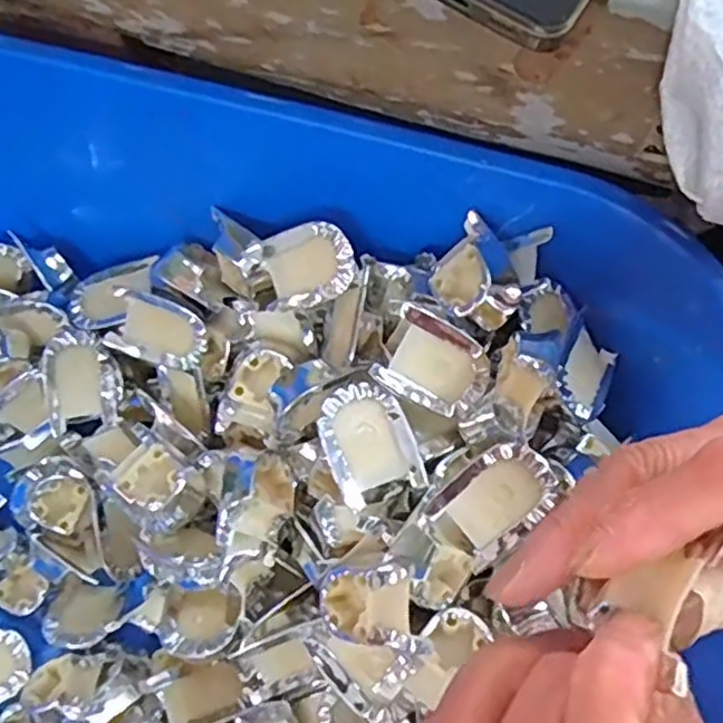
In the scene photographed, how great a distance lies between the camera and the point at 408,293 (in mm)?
370

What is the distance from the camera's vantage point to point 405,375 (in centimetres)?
33.3

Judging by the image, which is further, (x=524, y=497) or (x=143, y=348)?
(x=143, y=348)

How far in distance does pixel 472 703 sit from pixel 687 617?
0.180ft

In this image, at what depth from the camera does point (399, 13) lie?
0.953ft

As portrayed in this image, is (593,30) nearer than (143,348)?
Yes

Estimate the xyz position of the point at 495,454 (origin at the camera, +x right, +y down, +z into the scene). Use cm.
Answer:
(5.9, 4.1, 31.9)

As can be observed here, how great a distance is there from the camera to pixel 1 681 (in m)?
0.41

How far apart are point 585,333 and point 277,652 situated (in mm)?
221

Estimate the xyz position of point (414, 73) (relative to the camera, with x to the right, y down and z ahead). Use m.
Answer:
(0.023, -0.127, 0.317)

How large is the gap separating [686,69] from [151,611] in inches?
14.26

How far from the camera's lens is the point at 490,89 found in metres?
0.31

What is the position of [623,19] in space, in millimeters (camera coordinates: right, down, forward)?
(97, -127, 267)

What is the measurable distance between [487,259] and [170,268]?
174mm

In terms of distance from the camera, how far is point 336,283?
0.36 metres

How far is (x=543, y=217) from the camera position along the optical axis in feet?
1.14

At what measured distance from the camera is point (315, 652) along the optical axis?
332 mm

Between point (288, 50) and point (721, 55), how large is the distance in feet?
0.58

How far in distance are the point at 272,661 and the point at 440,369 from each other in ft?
0.53

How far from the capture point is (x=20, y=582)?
0.43 m

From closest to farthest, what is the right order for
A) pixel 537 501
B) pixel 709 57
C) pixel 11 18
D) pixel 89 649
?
1. pixel 709 57
2. pixel 537 501
3. pixel 11 18
4. pixel 89 649

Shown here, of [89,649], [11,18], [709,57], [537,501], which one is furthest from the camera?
[89,649]
